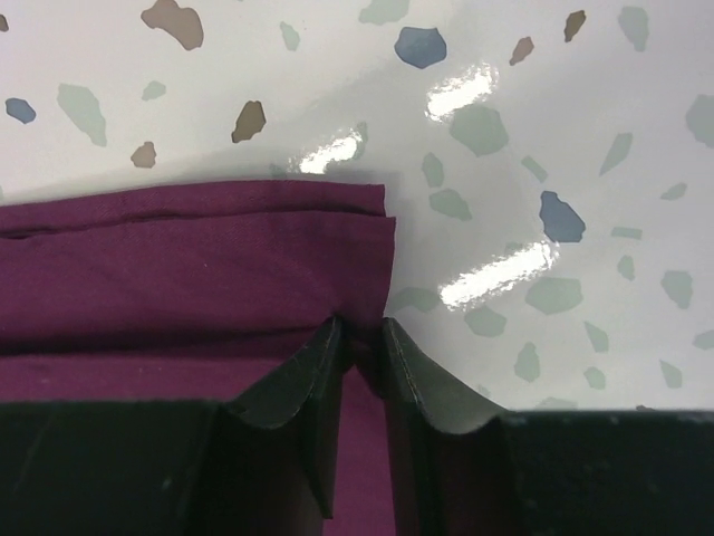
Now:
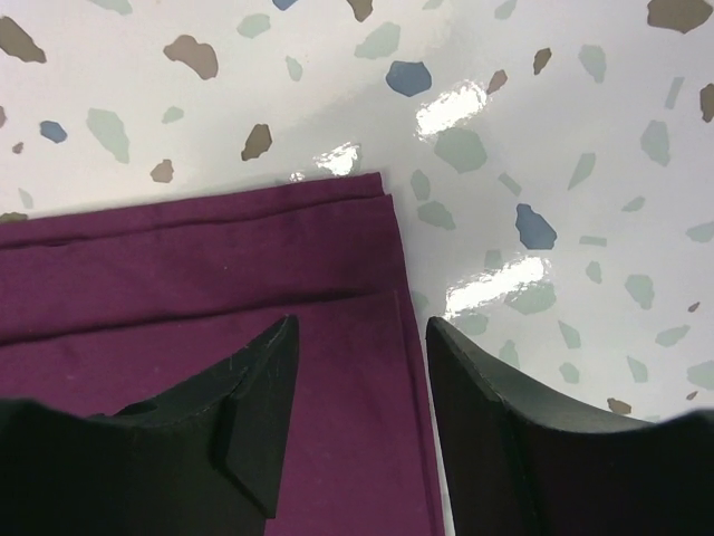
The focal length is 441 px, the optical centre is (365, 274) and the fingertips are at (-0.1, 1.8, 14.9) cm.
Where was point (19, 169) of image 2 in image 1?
out of view
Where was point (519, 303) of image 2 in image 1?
[541, 301]
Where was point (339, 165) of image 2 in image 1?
[342, 148]
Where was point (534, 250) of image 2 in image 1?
[560, 243]
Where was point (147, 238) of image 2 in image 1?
[117, 232]
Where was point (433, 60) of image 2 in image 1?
[449, 26]
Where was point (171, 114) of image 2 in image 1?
[151, 90]
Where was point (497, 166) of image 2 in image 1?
[520, 149]
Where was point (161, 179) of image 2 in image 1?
[142, 164]
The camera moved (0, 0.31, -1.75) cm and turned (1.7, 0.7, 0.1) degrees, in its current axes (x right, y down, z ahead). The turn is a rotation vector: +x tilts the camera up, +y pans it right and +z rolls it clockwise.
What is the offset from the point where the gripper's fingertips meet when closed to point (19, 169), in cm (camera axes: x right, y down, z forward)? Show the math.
Same point in image 1: out of view, so can't triangulate
Depth by eye ≈ 16.6 cm
Right of the camera ≈ -13.3 cm
Down from the camera ≈ -4.0 cm
Offset = (right, down, depth) − fingertips = (-13.3, -4.0, 16.6) − (-0.1, 1.8, 14.9) = (-13.2, -5.8, 1.7) cm
Is that point where the fingertips would close? no
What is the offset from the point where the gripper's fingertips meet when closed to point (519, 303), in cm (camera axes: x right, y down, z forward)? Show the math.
Same point in image 1: (541, 301)
Lens distortion: small
Corrected for the turn = (541, 301) rotated by (-1.7, -0.7, -0.1) degrees = (535, 314)
Parallax in x = 535 − 519 = 16 px
Pixels from centre = 535 − 365 = 170 px
Depth = (focal length × move right − pixels from centre × move ahead) / parallax = (441 × 0 − 170 × (-1.75)) / 16 = (0 − (-297.5)) / 16 = 297.5 / 16 = 18.6 cm
Right of the camera = (x − centre x) × depth / focal length = (519 − 365) × 18.6 / 441 = 6.5 cm
Down from the camera = (y − centre y) × depth / focal length = (303 − 274) × 18.6 / 441 = 1.2 cm
Offset = (right, down, depth) − fingertips = (6.5, 1.2, 18.6) − (-0.1, 1.8, 14.9) = (6.6, -0.6, 3.7) cm
Is that point where the fingertips would close? no
